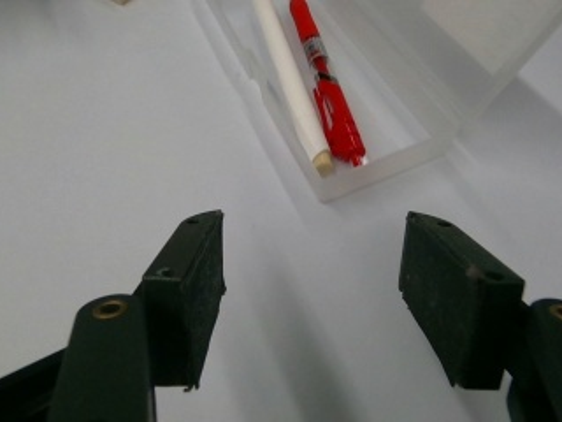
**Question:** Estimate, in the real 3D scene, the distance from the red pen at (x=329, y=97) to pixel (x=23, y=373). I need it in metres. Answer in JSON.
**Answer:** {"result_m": 0.168}

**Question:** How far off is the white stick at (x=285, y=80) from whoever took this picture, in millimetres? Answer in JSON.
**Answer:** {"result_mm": 198}

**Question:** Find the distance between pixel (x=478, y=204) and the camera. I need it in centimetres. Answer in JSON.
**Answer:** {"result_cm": 17.1}

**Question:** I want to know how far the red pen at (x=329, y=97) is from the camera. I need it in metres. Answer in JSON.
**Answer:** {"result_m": 0.191}

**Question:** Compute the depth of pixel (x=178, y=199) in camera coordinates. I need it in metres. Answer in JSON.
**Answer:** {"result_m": 0.180}

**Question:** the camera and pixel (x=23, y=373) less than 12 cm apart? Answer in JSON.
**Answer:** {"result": true}

